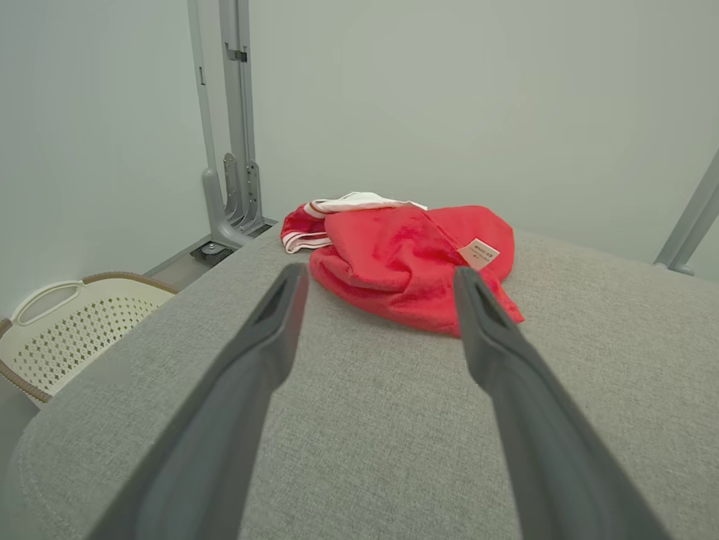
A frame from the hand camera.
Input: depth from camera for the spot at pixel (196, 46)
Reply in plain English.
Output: Roughly 27.3 inches from the viewpoint.
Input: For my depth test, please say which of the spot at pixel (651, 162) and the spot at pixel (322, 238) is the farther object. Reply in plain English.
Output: The farther one is the spot at pixel (651, 162).
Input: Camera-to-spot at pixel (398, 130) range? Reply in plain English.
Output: It's roughly 29.8 inches from the lens.
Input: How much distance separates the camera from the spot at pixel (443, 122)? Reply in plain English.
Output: 28.2 inches.
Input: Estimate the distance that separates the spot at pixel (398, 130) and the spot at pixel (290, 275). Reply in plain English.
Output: Somewhere around 28.8 inches.
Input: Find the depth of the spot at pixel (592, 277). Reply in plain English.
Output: 15.2 inches or so.
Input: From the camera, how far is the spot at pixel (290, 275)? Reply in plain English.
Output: The camera is 3.8 inches from the spot at pixel (290, 275).
